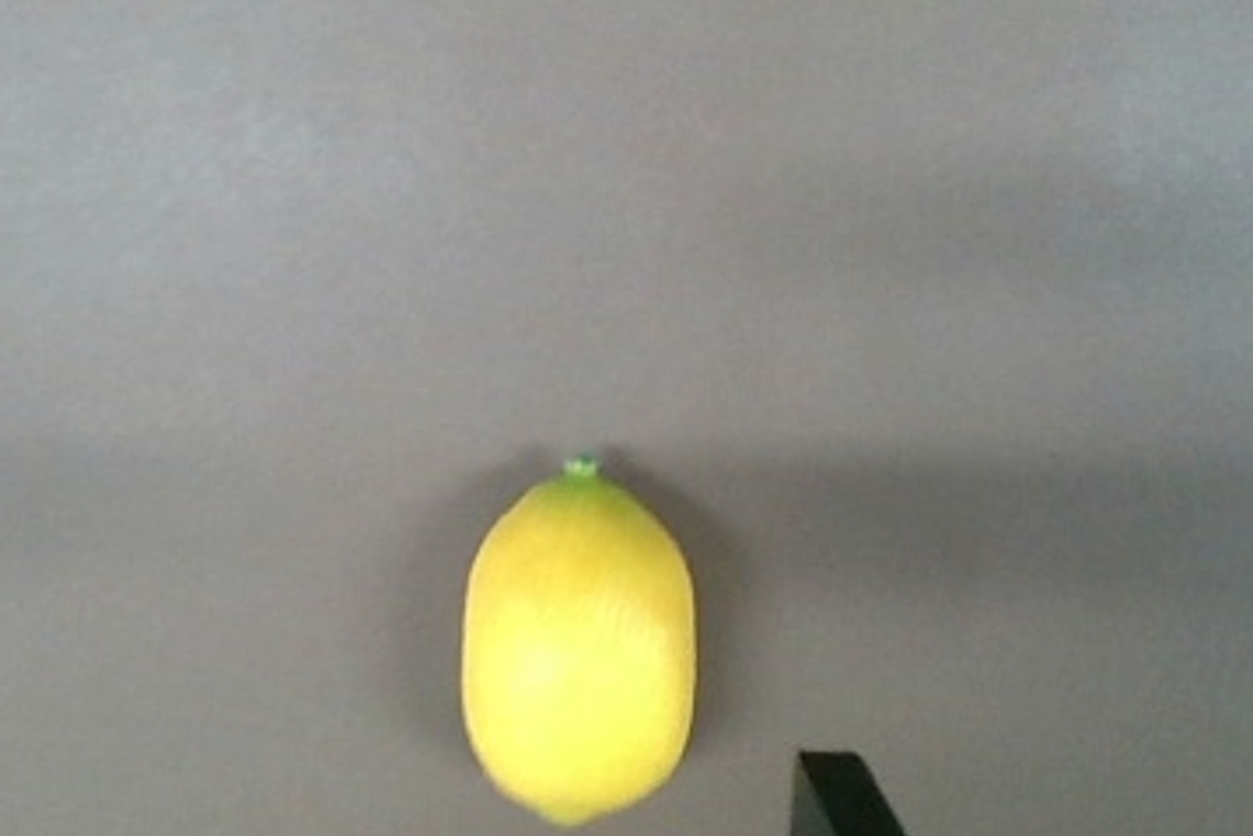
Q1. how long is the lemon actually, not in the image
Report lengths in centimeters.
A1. Somewhere around 9.3 centimeters.

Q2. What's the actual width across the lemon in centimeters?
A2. Maybe 5.8 centimeters.

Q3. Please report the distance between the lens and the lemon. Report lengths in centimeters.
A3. I'd say 33.3 centimeters.

